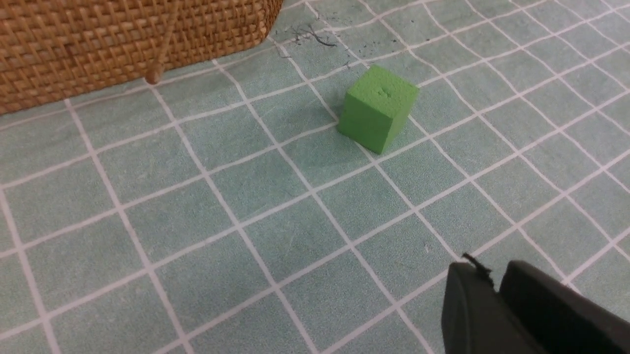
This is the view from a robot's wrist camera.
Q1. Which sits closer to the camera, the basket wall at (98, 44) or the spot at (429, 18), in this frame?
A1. The basket wall at (98, 44), I think.

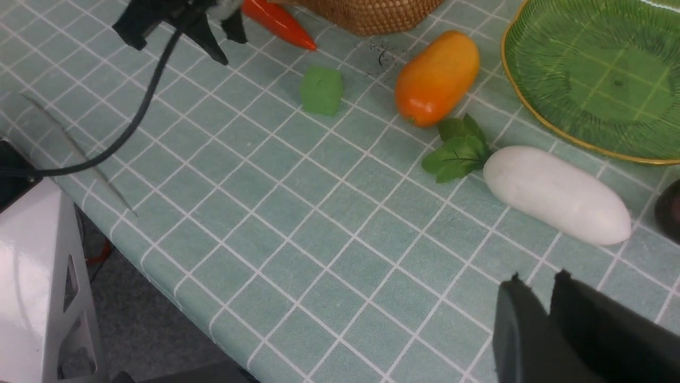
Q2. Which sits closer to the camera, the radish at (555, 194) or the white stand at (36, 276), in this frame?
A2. The radish, I think.

